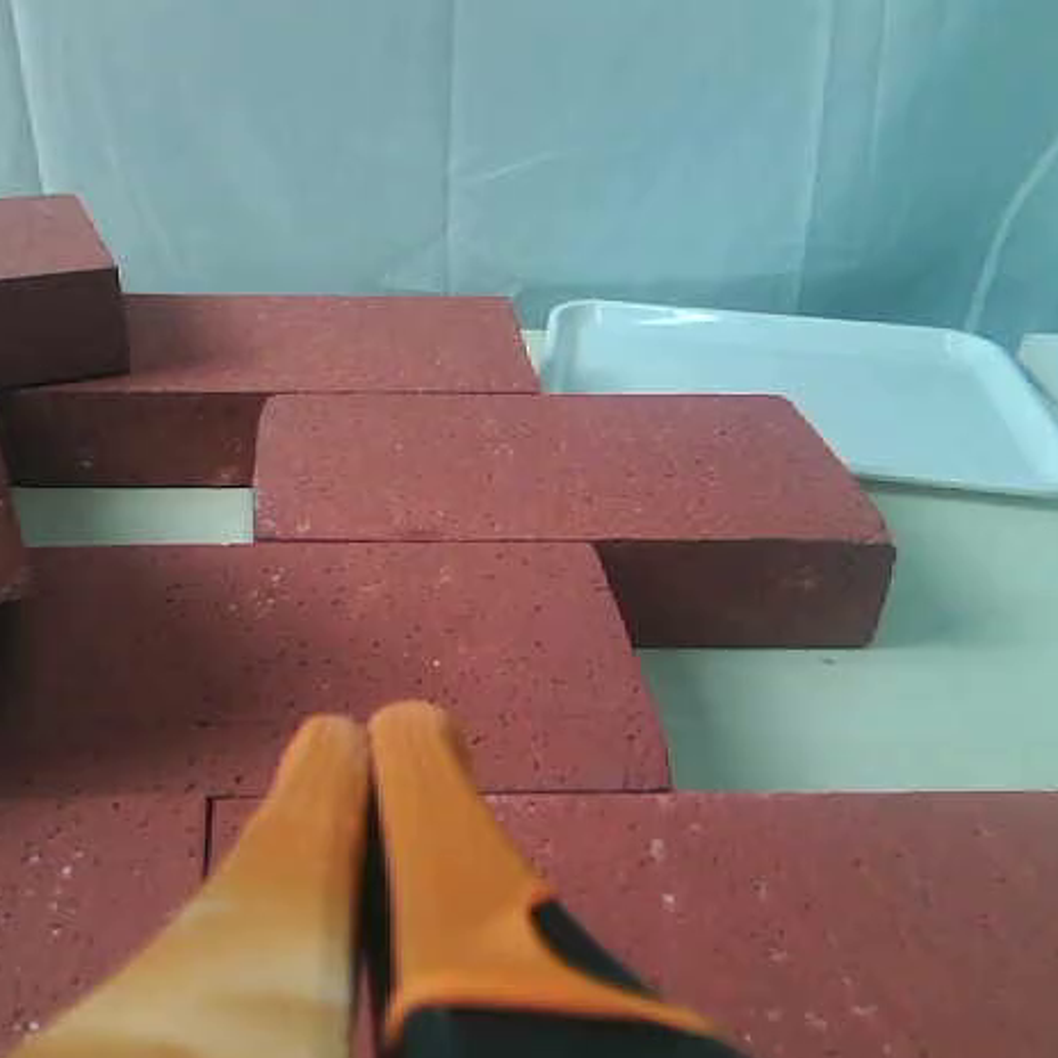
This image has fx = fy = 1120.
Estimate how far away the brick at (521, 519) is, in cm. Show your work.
True size ~ 23.1 cm
Endpoints: (256, 517), (880, 522)
Apparent size = sqrt((880 - 256)**2 + (522 - 517)**2) = 624 px
Depth = focal length * true size / apparent size = 1120 * 23.1 / 624 = 41.5 cm
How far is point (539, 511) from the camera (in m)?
0.42
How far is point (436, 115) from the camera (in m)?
0.65
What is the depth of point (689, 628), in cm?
42.7
